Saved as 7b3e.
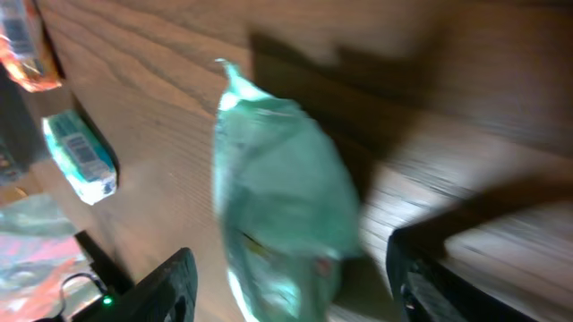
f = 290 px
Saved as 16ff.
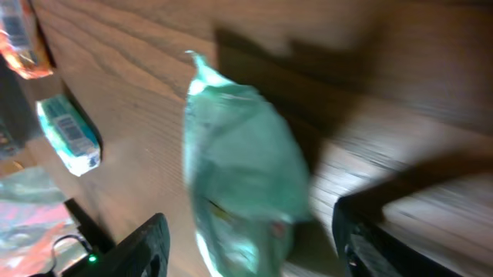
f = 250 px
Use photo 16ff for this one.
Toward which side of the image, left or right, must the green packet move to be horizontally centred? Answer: right
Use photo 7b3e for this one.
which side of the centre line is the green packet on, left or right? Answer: left
